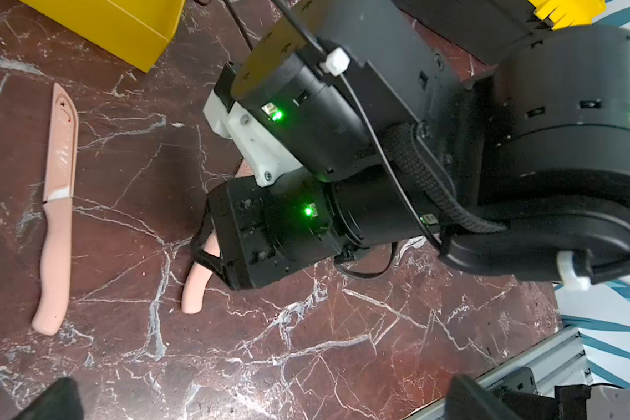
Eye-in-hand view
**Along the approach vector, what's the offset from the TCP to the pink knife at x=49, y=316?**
roughly 12.2 centimeters

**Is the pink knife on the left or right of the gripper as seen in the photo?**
left

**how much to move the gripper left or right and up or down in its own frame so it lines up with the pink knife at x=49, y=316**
14.1 centimeters to the left, 10.1 centimeters down

